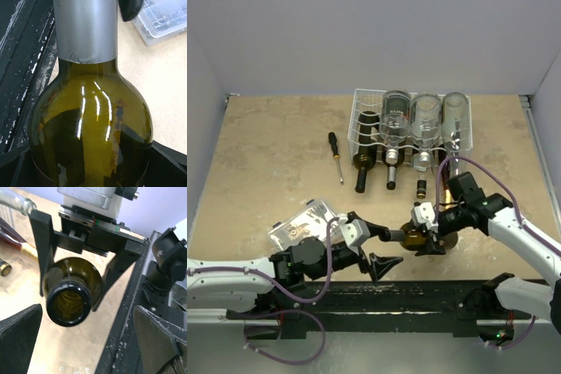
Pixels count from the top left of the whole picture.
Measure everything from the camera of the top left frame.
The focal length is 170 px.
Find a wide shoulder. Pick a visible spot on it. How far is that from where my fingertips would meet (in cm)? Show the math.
Where the fingertips would meet: pixel (92, 137), depth ≈ 14.6 cm
Wide shoulder: pixel (90, 128), depth ≈ 7.4 cm
Forward = object depth − fingertip depth = 7.4 − 14.6 = -7.2 cm
Right of the fingertips ≈ 0.0 cm
Down from the fingertips ≈ -2.1 cm
Straight-line distance = √(forward² + right² + down²) = √((-7.2)² + 0.0² + (-2.1)²) = 7.5 cm
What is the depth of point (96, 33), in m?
0.073
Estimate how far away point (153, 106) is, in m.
0.270
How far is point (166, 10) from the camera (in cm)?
29.5
